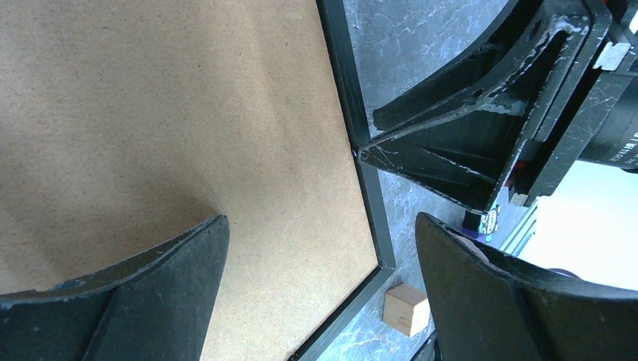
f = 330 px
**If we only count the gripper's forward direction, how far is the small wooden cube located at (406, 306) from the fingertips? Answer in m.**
Roughly 0.011 m.

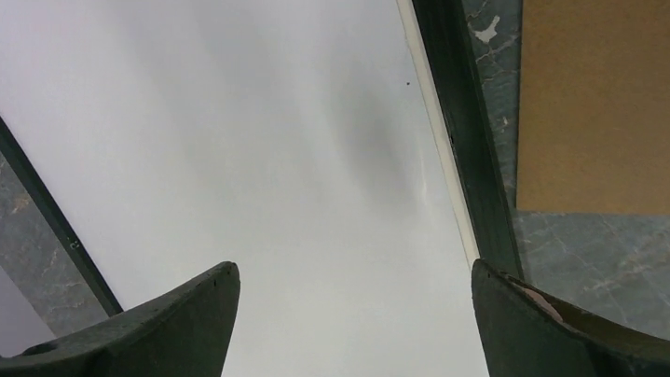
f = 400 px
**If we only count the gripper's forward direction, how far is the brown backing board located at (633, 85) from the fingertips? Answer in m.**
Roughly 0.058 m.

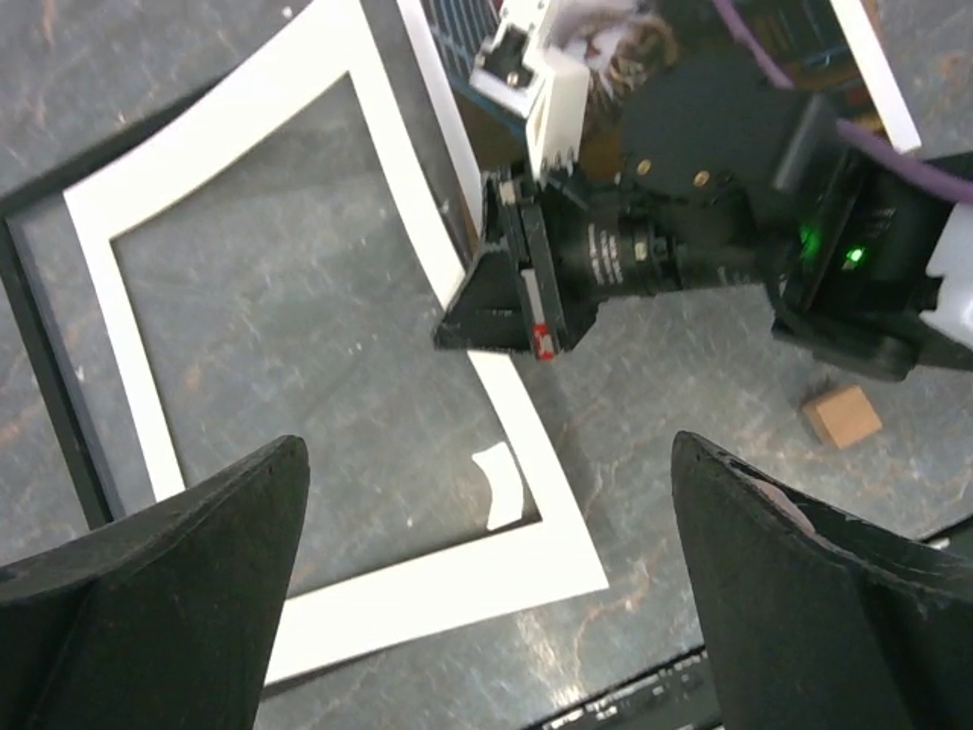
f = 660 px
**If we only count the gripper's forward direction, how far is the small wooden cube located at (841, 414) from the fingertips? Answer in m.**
Roughly 0.152 m.

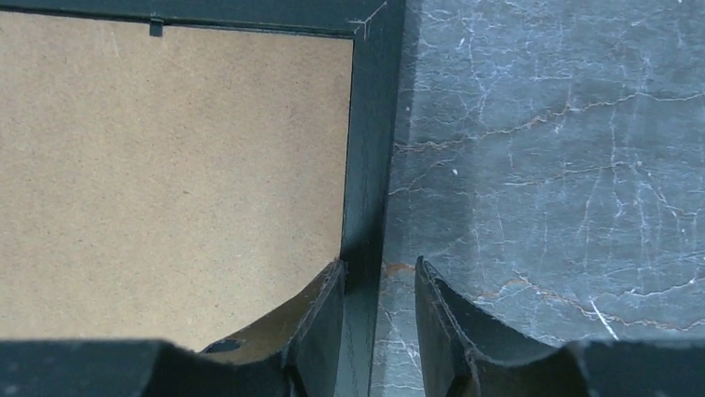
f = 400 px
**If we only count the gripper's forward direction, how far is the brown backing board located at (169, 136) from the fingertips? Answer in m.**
Roughly 0.038 m.

